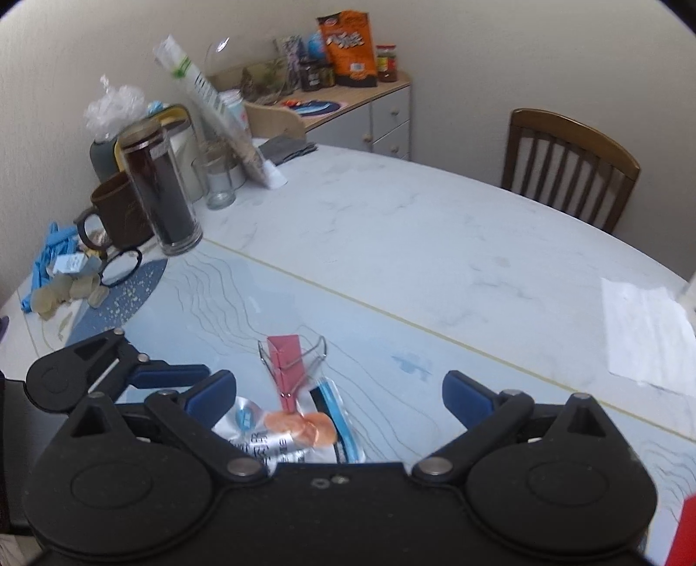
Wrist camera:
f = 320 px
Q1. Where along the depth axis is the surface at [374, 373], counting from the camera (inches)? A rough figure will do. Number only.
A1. 11

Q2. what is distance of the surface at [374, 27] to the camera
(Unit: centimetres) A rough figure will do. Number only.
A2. 83

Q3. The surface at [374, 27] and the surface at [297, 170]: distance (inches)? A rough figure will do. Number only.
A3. 32

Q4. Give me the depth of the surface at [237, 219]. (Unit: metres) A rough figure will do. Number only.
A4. 0.44

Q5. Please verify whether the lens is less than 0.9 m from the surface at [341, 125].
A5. Yes.

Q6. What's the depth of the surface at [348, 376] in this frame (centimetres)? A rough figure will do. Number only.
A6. 27

